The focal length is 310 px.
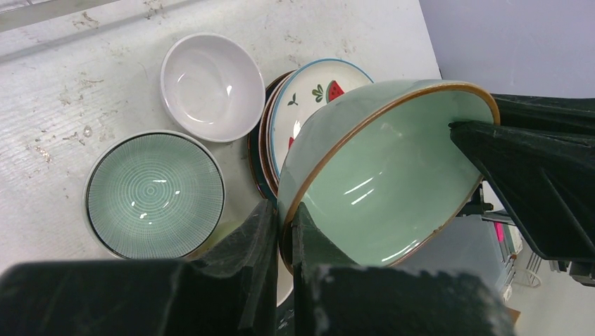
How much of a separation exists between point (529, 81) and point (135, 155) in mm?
715

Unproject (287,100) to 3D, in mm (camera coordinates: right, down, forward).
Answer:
(-11, -78, 350)

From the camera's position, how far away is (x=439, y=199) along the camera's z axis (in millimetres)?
180

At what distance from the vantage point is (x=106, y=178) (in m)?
0.246

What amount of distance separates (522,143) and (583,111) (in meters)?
0.027

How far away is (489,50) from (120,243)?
72.9 centimetres

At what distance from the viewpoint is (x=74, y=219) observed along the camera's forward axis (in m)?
0.278

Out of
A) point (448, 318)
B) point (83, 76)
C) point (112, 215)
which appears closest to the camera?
point (448, 318)

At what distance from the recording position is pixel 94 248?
0.943 ft

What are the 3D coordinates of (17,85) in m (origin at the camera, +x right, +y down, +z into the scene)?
(-0.240, -0.071, 0.257)

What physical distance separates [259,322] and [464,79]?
0.766 meters

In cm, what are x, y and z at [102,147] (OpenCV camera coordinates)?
(-19.0, -2.0, 29.3)

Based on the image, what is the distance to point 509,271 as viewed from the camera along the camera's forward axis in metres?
0.890

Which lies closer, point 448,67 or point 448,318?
point 448,318

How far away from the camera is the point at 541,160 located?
0.129m

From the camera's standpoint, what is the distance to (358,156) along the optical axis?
0.172 meters

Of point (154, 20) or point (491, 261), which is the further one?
point (491, 261)

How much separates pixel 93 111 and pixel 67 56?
5.2cm

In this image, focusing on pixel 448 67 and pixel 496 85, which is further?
pixel 448 67

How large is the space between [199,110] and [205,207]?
4.62 inches

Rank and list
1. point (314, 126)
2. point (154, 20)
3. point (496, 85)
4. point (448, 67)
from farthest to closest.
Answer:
1. point (448, 67)
2. point (496, 85)
3. point (154, 20)
4. point (314, 126)

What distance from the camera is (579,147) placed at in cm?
12.0

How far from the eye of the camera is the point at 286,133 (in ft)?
1.162
